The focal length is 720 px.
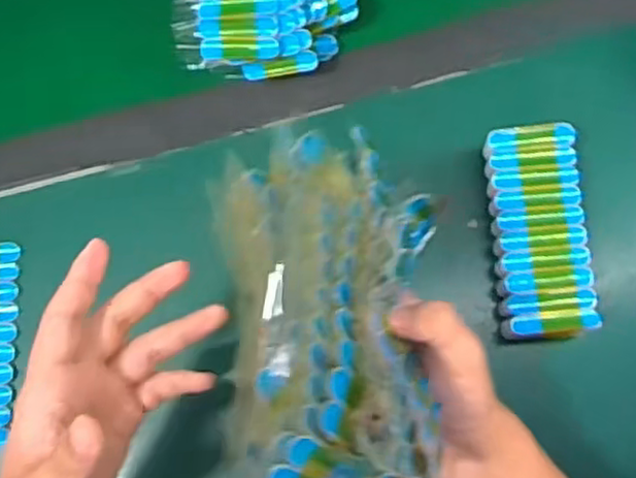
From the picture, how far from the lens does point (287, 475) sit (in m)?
0.33

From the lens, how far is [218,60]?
0.56 meters

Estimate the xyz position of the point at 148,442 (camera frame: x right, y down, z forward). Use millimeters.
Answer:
(-125, 150, 534)

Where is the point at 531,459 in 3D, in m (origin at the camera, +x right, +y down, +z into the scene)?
(0.126, 0.131, 0.417)

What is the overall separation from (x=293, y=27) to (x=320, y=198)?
0.21m

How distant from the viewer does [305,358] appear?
33.9cm

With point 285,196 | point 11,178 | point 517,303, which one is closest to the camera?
point 285,196

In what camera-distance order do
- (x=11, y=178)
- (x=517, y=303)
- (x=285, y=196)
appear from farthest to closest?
(x=11, y=178)
(x=517, y=303)
(x=285, y=196)

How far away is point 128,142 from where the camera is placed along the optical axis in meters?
0.58

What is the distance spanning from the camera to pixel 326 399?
1.094 feet

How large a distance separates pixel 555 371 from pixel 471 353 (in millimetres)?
199

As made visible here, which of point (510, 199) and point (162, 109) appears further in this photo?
point (162, 109)

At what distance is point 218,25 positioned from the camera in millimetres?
557

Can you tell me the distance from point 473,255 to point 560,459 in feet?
0.55

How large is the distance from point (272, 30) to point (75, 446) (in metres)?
0.34

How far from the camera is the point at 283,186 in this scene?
39.0 centimetres

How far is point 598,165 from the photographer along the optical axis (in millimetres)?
607

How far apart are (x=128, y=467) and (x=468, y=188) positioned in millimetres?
335

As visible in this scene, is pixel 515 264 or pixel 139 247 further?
pixel 139 247

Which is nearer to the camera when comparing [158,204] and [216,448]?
[216,448]

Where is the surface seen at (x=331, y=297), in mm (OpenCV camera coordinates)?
(7, 29, 355)

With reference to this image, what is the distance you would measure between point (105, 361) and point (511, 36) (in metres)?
0.43

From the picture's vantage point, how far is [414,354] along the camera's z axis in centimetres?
39.9
